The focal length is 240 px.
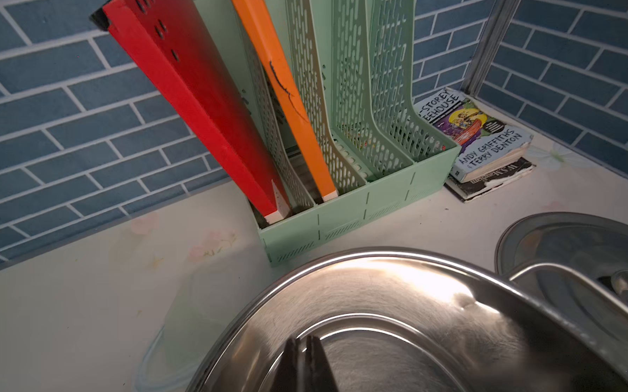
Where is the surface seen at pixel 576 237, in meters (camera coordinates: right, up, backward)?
(0.376, -0.055, -0.354)

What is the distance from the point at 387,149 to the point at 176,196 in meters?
0.42

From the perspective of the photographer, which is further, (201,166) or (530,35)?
(530,35)

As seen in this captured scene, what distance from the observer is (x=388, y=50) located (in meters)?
0.43

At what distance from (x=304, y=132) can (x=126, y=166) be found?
36.9 centimetres

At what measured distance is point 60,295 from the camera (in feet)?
1.14

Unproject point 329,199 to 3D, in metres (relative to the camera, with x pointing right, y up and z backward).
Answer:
(0.020, -0.006, -0.320)

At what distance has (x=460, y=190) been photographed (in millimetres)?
416

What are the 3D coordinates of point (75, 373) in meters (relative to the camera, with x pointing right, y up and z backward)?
(-0.309, -0.215, -0.280)

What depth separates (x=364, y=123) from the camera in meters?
0.44

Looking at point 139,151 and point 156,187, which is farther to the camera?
point 156,187

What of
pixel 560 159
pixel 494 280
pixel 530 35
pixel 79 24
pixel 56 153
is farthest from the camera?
pixel 530 35

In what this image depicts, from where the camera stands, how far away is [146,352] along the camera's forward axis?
0.957ft

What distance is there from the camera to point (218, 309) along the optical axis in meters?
0.32

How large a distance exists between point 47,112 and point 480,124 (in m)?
0.69

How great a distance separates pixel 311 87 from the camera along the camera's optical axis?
398mm

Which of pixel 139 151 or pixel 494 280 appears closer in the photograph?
pixel 494 280

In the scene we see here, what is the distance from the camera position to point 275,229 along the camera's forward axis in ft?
1.00

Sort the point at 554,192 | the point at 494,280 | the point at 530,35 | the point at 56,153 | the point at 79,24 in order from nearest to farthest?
the point at 494,280 < the point at 79,24 < the point at 56,153 < the point at 554,192 < the point at 530,35

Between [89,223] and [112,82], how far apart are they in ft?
0.90

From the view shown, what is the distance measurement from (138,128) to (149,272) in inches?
8.78

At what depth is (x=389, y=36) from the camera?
0.42 metres

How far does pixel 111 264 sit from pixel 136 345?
0.498 ft
